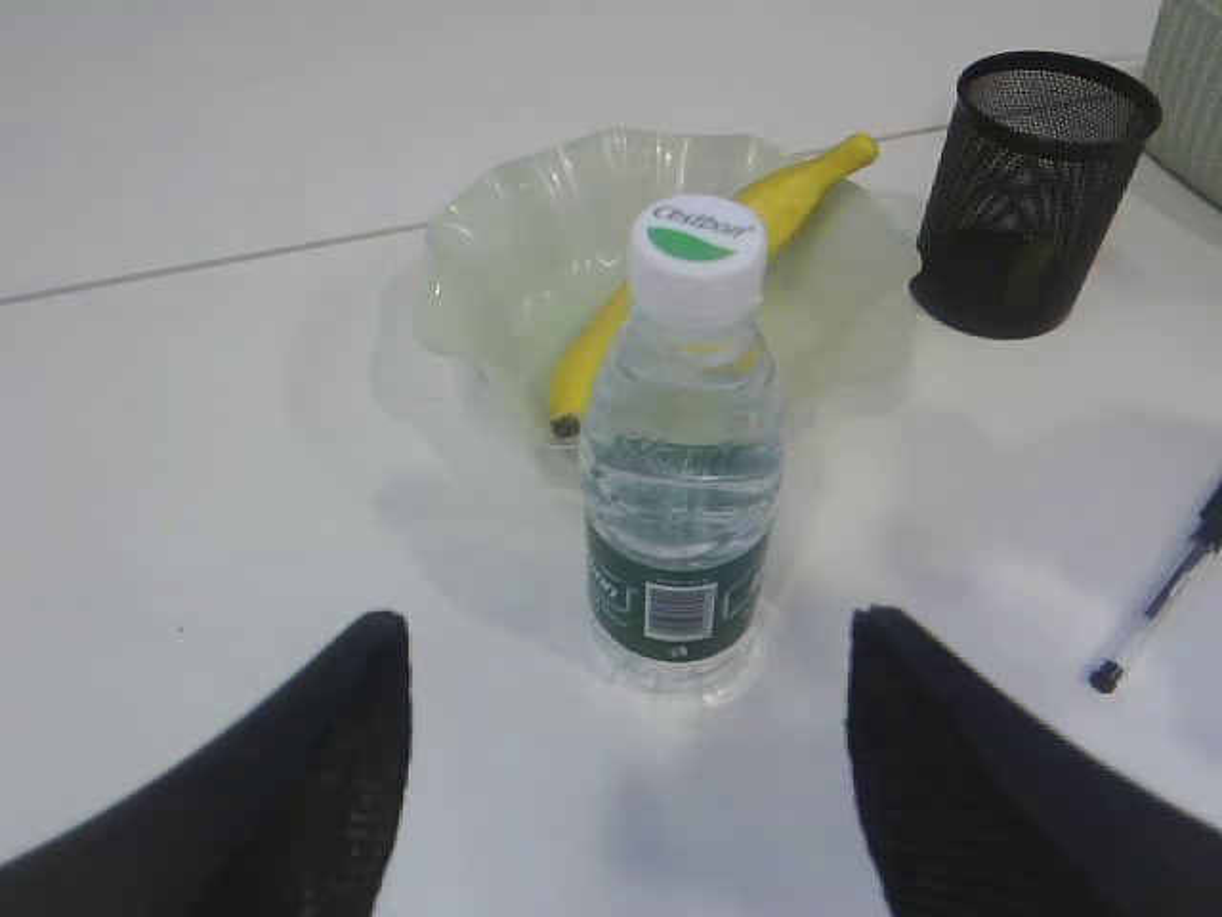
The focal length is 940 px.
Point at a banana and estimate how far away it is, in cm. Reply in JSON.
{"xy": [787, 195], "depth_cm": 43.1}
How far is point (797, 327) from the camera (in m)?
0.45
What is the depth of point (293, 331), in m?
0.46
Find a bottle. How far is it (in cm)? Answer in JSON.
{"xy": [680, 428], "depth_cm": 24.0}
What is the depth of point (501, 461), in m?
0.40
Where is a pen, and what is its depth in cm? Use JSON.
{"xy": [1207, 539], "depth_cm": 36.6}
